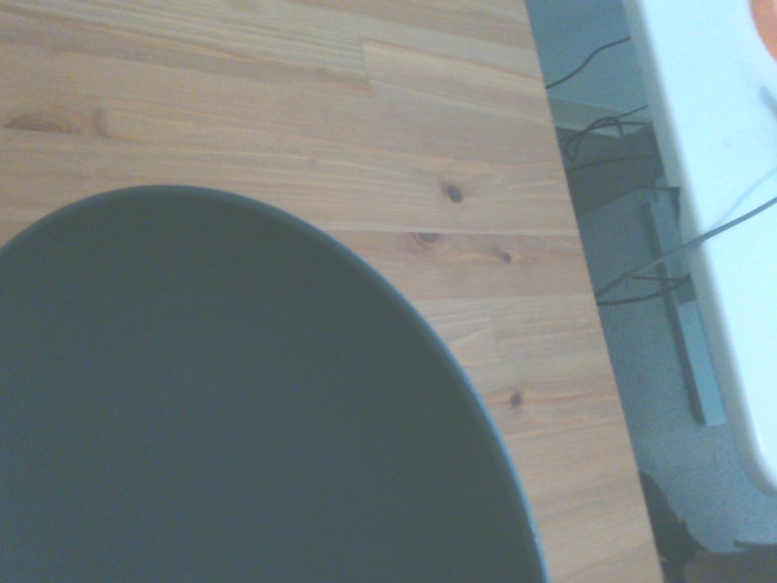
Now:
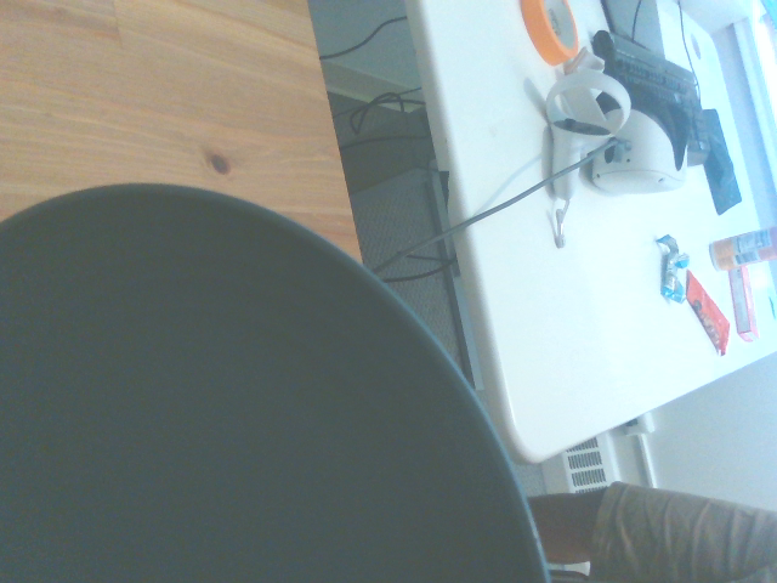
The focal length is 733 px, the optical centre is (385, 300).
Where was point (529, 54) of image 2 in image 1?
[763, 60]
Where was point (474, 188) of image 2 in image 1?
[708, 202]
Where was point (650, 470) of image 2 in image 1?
out of view
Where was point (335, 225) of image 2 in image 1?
[562, 246]
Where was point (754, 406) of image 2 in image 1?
out of view
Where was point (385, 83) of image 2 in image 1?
[598, 107]
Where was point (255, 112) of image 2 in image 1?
[485, 144]
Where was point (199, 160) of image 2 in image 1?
[436, 192]
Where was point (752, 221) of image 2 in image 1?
out of view
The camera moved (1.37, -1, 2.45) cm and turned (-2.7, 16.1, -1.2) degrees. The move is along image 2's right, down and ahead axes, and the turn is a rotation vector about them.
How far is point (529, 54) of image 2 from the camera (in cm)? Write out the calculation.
Match in image 1: (763, 60)
Lens distortion: small
With the camera's turn undone = (763, 60) rotated by (2.7, -16.1, 1.2) degrees = (538, 51)
Disparity in x = 538 - 529 = 9 px, too small to triangulate
Depth by eye ≈ 88.0 cm
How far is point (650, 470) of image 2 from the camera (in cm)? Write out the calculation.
Match in image 1: out of view, so can't triangulate
Depth by eye ≈ 218.7 cm
